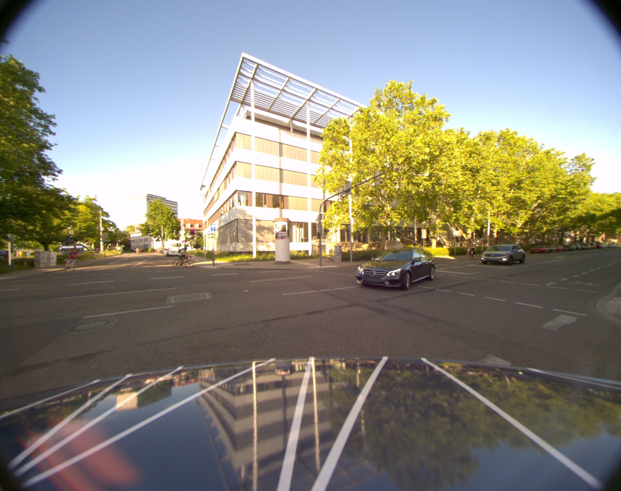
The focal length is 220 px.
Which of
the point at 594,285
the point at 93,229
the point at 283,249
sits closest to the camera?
the point at 594,285

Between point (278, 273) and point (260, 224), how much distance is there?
16923 millimetres

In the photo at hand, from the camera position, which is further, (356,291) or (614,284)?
(614,284)

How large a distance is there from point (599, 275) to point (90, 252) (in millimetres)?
60144

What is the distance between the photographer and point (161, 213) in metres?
79.0

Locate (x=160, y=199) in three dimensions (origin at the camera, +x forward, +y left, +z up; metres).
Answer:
(77.90, 53.94, 17.42)

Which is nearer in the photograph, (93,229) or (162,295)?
(162,295)

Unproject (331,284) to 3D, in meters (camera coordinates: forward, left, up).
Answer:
(9.49, -0.87, -1.61)

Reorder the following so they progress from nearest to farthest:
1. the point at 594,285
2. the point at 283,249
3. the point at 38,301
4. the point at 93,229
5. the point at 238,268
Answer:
the point at 38,301 < the point at 594,285 < the point at 238,268 < the point at 283,249 < the point at 93,229

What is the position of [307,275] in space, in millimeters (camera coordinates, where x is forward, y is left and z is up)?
(12985, 261, -1613)

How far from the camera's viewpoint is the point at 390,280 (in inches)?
303

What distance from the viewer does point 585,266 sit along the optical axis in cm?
1680

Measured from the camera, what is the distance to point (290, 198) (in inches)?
1261

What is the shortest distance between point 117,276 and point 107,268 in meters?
8.05

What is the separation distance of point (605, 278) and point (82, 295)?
23753mm

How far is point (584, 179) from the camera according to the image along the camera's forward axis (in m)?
33.9

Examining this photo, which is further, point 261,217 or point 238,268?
point 261,217

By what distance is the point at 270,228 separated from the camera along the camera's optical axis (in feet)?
100

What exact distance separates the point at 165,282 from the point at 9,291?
5.65m

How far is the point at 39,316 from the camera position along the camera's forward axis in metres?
5.56

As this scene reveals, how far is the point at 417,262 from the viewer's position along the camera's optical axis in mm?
8599

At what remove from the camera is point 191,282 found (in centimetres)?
1097

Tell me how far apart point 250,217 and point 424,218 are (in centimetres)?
2394
